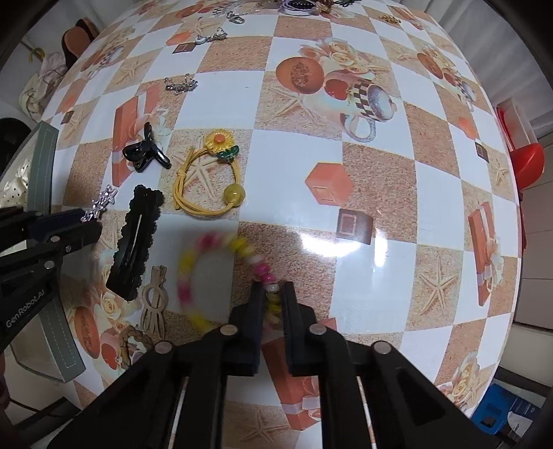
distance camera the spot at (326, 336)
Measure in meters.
It's about 0.073 meters away.
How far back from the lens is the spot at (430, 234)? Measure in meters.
Roughly 0.130 meters.
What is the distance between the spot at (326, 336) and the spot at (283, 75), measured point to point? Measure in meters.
roughly 0.187 meters
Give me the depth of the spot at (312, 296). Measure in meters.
The depth is 0.128 meters.
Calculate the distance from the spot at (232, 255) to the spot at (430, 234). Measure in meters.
Somewhere around 0.148 meters.
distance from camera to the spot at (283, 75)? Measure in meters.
0.142 meters from the camera.
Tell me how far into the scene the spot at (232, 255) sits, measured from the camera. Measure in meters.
Looks like 0.130 meters.
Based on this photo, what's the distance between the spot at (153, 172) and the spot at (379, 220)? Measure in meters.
About 0.165 meters, straight-line.
